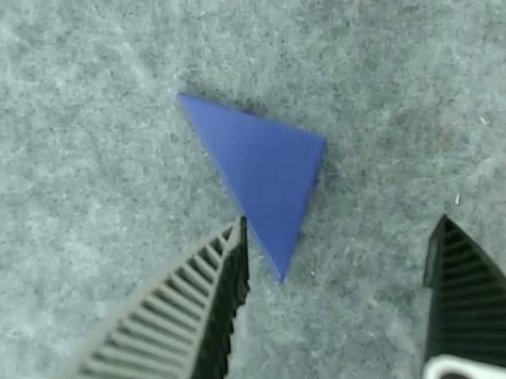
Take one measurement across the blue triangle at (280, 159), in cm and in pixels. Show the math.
Actual size ~ 3.3 cm
Edge pixels: (229, 188), (322, 136)
Apparent size = sqrt((322 - 229)**2 + (188 - 136)**2) = 107 px
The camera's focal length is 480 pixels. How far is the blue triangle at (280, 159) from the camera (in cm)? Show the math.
Distance = focal length * actual size / apparent size = 480 * 3.3 / 107 = 14.8 cm
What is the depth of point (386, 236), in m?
0.164
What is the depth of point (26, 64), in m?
0.151
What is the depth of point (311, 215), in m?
0.161
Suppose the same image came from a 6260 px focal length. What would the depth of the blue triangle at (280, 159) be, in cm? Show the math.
Distance = focal length * actual size / apparent size = 6260 * 3.3 / 107 = 193.1 cm
